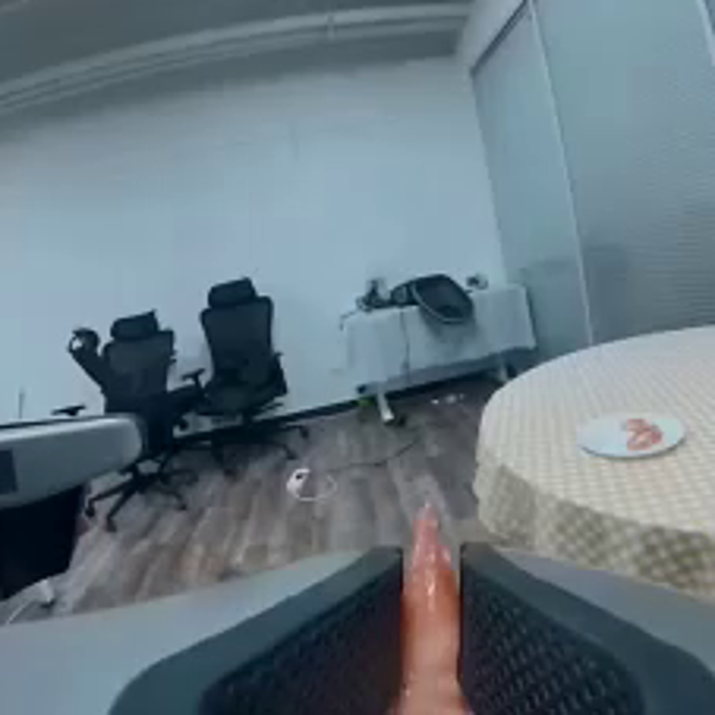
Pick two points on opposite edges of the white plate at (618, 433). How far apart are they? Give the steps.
Physical size ≈ 15.5 cm
Edge pixels: (577, 436), (685, 436)
Size in pixels = 685 - 577 = 108 px
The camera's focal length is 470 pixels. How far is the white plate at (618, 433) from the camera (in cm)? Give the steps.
Depth = focal length × physical size / size in pixels = 470 × 15.5 / 108 = 67.5 cm
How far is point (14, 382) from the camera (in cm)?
296.1
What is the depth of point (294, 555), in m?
1.728
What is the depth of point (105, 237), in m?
3.079
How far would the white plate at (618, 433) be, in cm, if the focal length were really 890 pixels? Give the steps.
Depth = focal length × physical size / size in pixels = 890 × 15.5 / 108 = 127.7 cm
